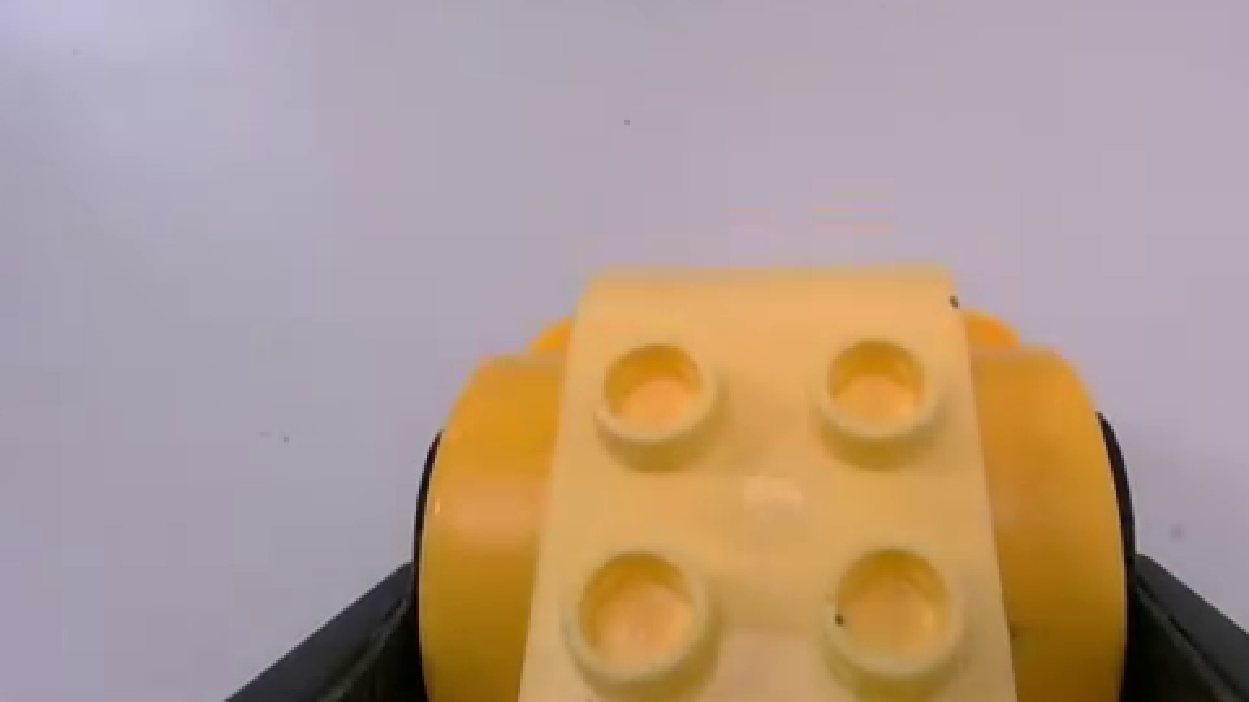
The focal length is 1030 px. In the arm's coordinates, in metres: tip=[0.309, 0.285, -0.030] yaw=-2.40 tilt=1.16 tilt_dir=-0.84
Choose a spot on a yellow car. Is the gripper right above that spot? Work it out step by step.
Yellow car: pixel (774, 508)
Spot straight below the gripper: (780, 619)
Gap right in the image: about -0.001 m
Gap up in the image: about -0.004 m
Image right, in the arm's axes = (cos(yaw), sin(yaw)) = (cos(-2.40), sin(-2.40)) = (-0.737, -0.675)
Image up, in the arm's axes = (-sin(yaw), cos(yaw)) = (0.675, -0.737)
Move = gap right * image right + gap up * image up = -0.001 * (-0.737, -0.675) + (-0.004) * (0.675, -0.737) = (-0.002, 0.004) m
New position = tip + move = (0.309, 0.285) + (-0.002, 0.004) = (0.307, 0.289) m
Length of the move = sqrt((-0.002)^2 + 0.004^2) = 0.004 m
Lined up (within 0.02 m)? 0.004 < 0.02, so yes
